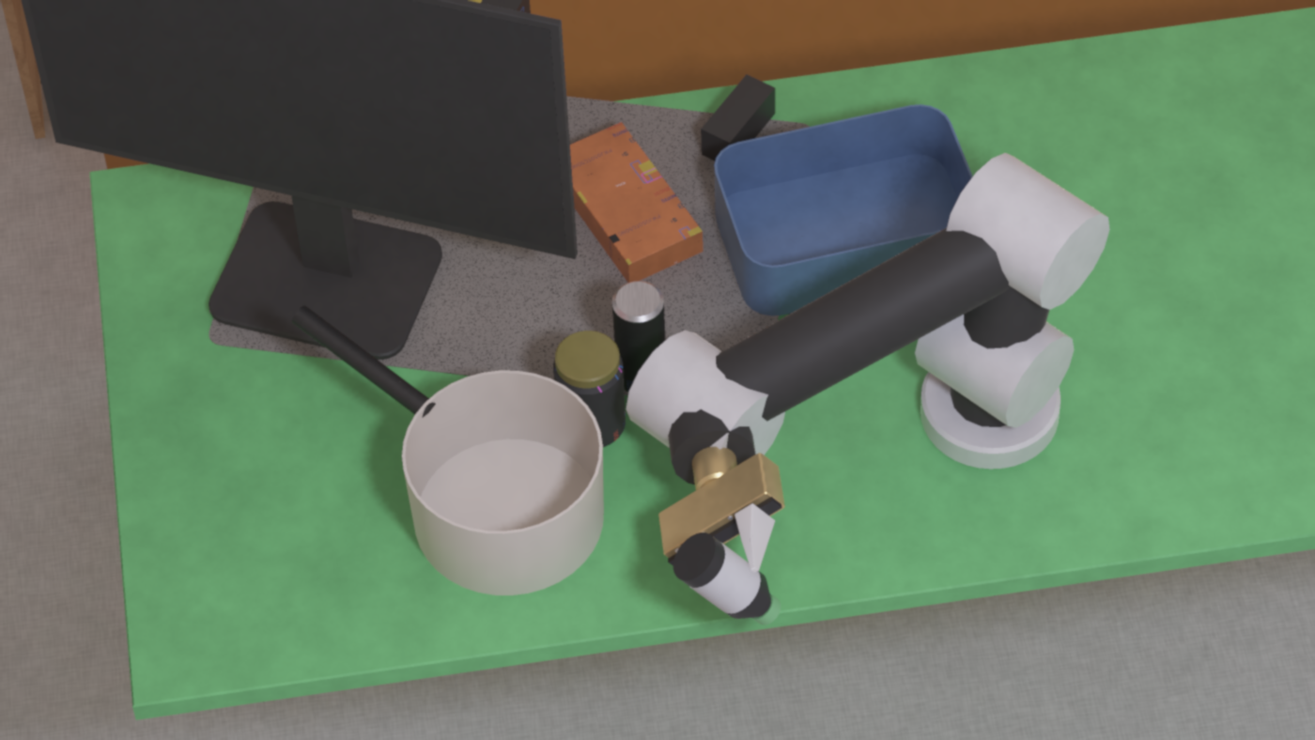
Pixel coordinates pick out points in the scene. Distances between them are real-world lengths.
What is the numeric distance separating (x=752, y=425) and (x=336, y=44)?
21.94 inches

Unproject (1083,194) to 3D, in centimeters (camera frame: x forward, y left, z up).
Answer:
(398.2, -46.2, 19.0)

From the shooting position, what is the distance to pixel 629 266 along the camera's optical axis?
3895 millimetres

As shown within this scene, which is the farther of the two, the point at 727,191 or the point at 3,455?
the point at 3,455

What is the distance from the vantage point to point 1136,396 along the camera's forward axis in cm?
381.8

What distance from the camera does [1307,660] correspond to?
4520 mm

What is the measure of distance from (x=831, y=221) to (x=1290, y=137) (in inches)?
20.38

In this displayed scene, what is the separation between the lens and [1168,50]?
4.103m

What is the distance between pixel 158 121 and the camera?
12.432ft

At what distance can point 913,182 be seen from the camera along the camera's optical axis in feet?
13.098

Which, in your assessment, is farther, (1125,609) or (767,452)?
(1125,609)

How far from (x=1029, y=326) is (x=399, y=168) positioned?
658 mm

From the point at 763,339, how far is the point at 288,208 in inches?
24.71

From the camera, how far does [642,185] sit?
155.76 inches

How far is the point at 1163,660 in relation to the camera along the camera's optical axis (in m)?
4.525

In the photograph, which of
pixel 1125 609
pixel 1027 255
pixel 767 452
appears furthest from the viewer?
pixel 1125 609

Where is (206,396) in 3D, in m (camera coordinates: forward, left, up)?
(3.850, 0.474, -0.028)

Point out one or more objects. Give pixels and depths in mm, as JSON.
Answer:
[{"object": "pot", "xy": [493, 471], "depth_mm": 3777}, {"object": "box", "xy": [630, 205], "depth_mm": 3940}]
